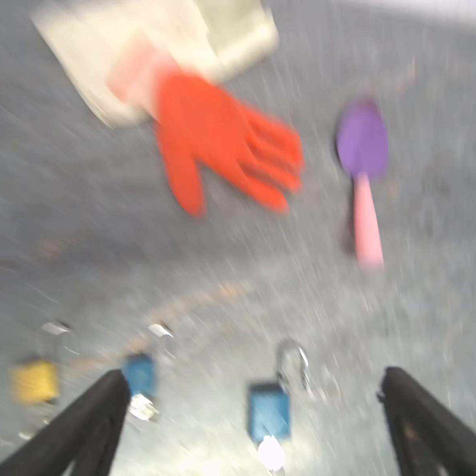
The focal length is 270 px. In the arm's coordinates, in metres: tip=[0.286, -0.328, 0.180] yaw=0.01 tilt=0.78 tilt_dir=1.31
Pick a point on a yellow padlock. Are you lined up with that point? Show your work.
Yellow padlock: at (33, 381)
Going straight down, the gripper lands at: (200, 344)
Offset right in the picture ≈ -0.128 m
Offset up in the picture ≈ -0.021 m
Picture right, in the arm's axes = (cos(yaw), sin(yaw)) = (cos(0.01), sin(0.01)) = (1.000, 0.010)
Picture up, in the arm's axes = (-sin(yaw), cos(yaw)) = (-0.010, 1.000)
Move = offset right × picture right + offset up × picture up = -0.128 × (1.000, 0.010) + (-0.021) × (-0.010, 1.000) = (-0.128, -0.022) m
Target = tip + move = (0.286, -0.328) + (-0.128, -0.022) = (0.158, -0.350) m
Distance to move = √((-0.128)² + (-0.022)²) = 0.130 m
Lined up (within 0.02 m)? 0.130 ≥ 0.02, so no
